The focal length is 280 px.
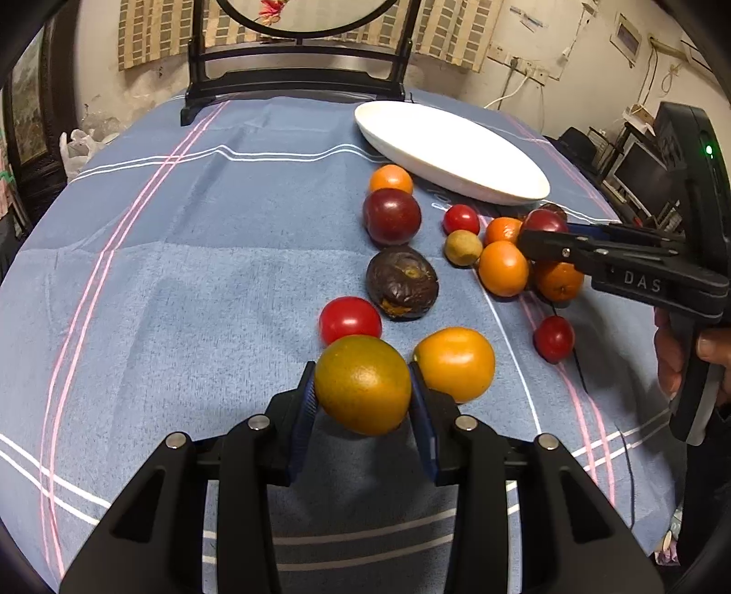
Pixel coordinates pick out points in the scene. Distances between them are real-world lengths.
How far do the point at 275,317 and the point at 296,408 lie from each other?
7.4 cm

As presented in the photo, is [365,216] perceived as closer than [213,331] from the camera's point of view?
No

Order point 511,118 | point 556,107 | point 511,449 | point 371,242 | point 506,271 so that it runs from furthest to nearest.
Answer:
point 556,107
point 511,118
point 371,242
point 506,271
point 511,449

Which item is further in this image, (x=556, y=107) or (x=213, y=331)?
(x=556, y=107)

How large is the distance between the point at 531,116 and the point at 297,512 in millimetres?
1579

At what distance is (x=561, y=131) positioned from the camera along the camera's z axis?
1.006m

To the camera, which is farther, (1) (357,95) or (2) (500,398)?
(1) (357,95)

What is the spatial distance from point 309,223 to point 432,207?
11.2 cm

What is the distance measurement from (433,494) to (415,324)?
0.095 metres

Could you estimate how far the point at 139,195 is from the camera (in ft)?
0.617

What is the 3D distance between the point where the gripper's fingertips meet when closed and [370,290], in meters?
0.049

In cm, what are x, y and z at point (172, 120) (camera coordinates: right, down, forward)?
(-29.7, -28.3, 29.7)

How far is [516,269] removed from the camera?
166 mm

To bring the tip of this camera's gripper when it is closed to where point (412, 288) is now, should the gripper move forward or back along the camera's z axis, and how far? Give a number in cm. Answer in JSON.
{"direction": "forward", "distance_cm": 1.9}

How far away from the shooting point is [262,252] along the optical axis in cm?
17.1

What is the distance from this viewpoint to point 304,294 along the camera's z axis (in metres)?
0.161

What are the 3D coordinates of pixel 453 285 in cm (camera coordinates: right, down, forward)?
(6.3, -1.0, 18.6)

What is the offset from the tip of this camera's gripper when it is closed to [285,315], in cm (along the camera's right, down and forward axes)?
(-4.1, -2.7, 2.0)

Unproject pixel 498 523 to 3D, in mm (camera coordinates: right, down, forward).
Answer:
(29, 47, 40)

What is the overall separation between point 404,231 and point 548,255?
98mm

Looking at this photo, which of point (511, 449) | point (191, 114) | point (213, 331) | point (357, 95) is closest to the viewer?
point (511, 449)

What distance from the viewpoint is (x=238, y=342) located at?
136 mm

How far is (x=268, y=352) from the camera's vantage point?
13.5 centimetres

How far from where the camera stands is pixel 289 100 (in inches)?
14.55

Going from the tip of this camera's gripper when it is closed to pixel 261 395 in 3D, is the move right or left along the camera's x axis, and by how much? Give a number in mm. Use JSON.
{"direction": "left", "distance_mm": 47}

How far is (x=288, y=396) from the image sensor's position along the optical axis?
0.091 metres

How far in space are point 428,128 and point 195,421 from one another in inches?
17.22
